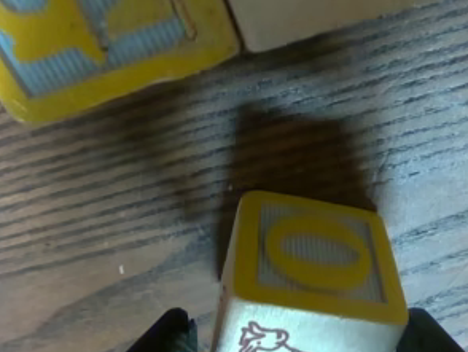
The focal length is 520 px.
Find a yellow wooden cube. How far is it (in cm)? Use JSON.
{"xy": [312, 306], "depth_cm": 8.4}
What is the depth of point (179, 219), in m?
0.11
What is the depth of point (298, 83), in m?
0.09
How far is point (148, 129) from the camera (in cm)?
9.8
